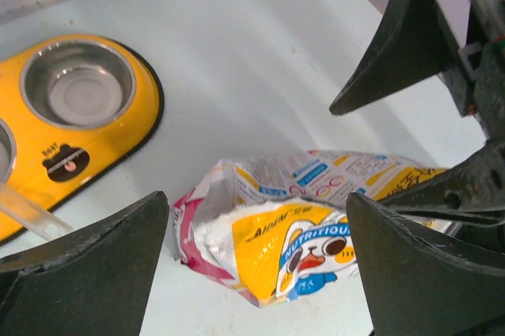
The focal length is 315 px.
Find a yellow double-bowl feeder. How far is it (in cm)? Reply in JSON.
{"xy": [138, 120], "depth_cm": 44.4}
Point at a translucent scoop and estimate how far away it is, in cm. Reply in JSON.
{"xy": [12, 204], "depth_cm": 34.1}
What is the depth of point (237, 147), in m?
0.501
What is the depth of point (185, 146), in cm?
47.9
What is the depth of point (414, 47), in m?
0.186
